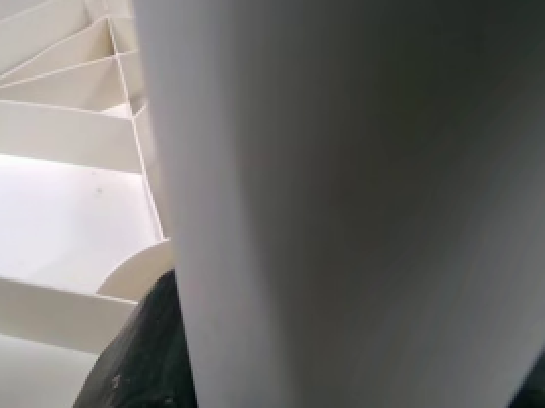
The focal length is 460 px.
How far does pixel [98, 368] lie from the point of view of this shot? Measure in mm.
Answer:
About 64 mm.
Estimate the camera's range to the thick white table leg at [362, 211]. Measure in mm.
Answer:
About 49 mm.
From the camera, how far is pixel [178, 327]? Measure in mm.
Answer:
About 64 mm.
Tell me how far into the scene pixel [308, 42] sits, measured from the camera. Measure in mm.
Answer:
About 43 mm.
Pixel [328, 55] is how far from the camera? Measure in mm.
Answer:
About 43 mm.
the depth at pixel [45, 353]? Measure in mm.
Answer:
About 181 mm.
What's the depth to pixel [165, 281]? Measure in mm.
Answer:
About 74 mm.
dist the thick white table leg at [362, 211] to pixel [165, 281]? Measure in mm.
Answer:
About 39 mm.
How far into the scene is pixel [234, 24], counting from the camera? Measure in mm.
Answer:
About 45 mm.
